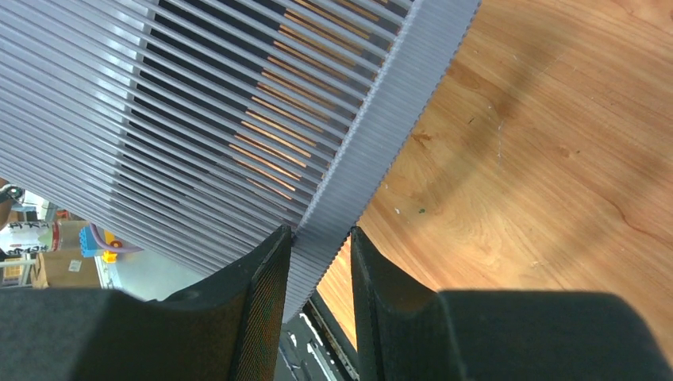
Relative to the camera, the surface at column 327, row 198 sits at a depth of one hundred thirty-three millimetres.
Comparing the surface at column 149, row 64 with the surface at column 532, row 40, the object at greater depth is the surface at column 532, row 40.
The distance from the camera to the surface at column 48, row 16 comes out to one hundred thirty-three millimetres.
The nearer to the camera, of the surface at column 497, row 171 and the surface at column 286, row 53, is the surface at column 286, row 53.
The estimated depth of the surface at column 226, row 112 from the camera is one hundred thirty-six millimetres.
